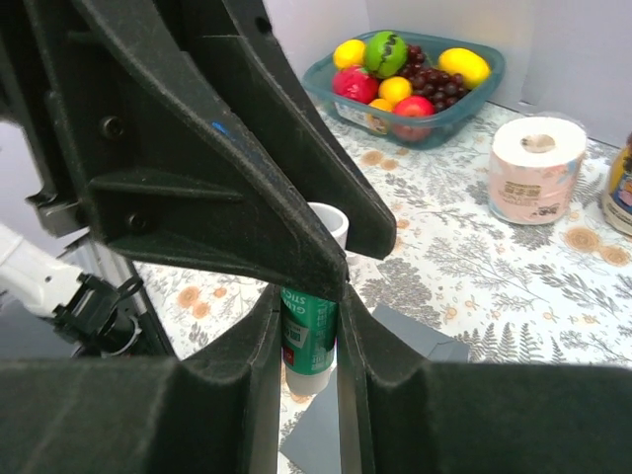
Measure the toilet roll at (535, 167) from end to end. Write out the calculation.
Real size ~ 14.3 cm
Opposite edges: (526, 224), (544, 116)
Apparent size = sqrt((544 - 526)**2 + (224 - 116)**2) = 109 px
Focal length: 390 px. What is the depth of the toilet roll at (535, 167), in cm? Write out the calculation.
Depth = focal length * real size / apparent size = 390 * 14.3 / 109 = 51.2 cm
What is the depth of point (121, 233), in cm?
12.1
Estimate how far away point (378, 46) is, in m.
0.708
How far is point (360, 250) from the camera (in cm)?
11.5
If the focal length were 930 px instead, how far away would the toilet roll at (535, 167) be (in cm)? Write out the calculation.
Depth = focal length * real size / apparent size = 930 * 14.3 / 109 = 122.0 cm
